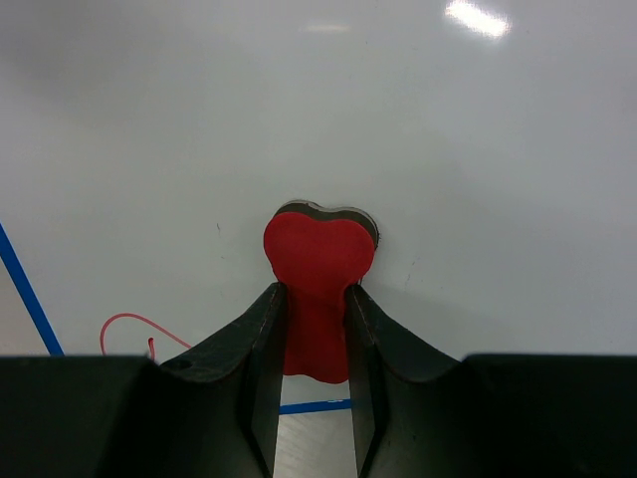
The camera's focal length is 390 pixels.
Tell me the distance from the viewpoint to the spot at pixel (122, 273).
Answer: 0.166 meters
How far off is the spot at pixel (340, 420) from the spot at pixel (89, 168)?
Answer: 0.170 meters
I need the depth offset of the spot at pixel (89, 168) relative to the spot at pixel (592, 38), please.
Answer: 0.032 meters
How far is the spot at pixel (505, 62) from me, looking through this camera?
Answer: 0.123 meters
